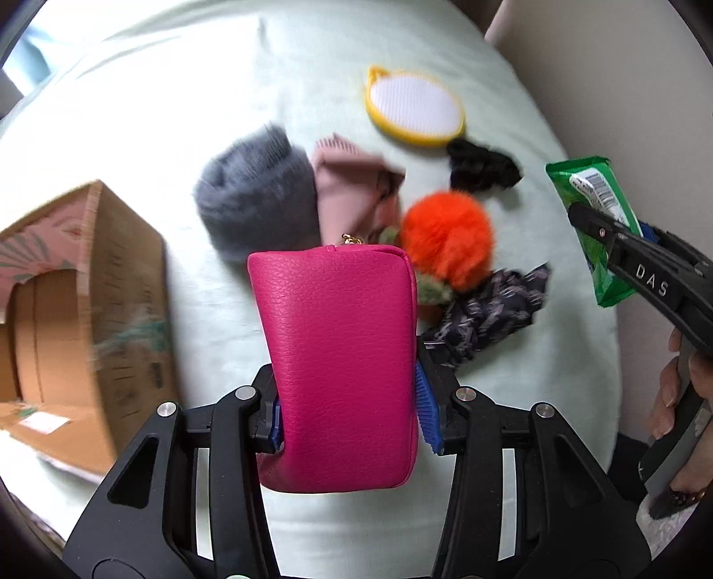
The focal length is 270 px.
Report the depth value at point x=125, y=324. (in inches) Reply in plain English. Point x=125, y=324 lies at roughly 4.8 in from the camera.
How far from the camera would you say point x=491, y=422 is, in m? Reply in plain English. The camera is separated from point x=491, y=422 by 0.060 m.
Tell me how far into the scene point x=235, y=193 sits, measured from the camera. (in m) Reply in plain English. In this image, the depth of point x=235, y=193 is roughly 0.141 m.
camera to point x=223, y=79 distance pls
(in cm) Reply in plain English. Point x=223, y=79 has a depth from the camera of 22.2 cm.
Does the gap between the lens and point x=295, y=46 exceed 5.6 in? yep
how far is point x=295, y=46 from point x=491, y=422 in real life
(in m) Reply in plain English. In the real scene, point x=491, y=422 and point x=295, y=46 are separated by 0.398 m, point to point.
